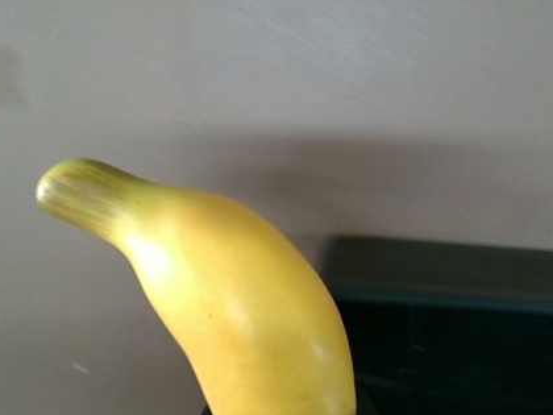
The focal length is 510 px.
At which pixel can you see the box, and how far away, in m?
(532,281), 0.218 m

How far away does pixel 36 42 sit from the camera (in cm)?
27.4

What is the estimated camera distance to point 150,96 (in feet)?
0.903

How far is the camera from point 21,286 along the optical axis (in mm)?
310

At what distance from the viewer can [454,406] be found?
30.1cm

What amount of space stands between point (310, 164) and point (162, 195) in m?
0.150

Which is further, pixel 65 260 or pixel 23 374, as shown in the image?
pixel 23 374

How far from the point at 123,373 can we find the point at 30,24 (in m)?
0.202

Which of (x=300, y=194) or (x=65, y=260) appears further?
(x=65, y=260)

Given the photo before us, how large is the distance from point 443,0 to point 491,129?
71 mm

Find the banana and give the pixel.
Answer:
(245, 339)

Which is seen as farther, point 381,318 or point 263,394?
point 381,318

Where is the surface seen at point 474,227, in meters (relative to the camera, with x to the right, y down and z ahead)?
(0.111, 0.011, 0.276)

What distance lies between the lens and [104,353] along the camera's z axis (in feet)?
1.038

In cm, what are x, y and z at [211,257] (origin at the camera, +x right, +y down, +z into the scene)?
(-1.5, 1.2, 12.2)

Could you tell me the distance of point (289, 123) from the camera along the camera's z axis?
27.2 cm

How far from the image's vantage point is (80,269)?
304mm

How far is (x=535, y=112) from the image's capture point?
0.846 feet

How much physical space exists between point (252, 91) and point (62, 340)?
0.187m
